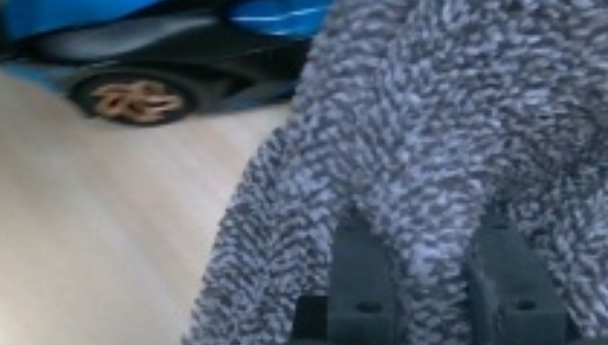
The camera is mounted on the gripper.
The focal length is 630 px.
(1) In this image, which is closer: the spot at (285,50) or the spot at (259,201)?
Solution: The spot at (259,201).
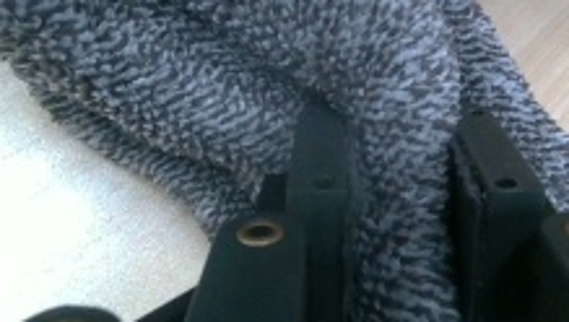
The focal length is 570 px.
(2) In this image, which is closer: the spot at (437,305) or the spot at (50,255)?
Solution: The spot at (437,305).
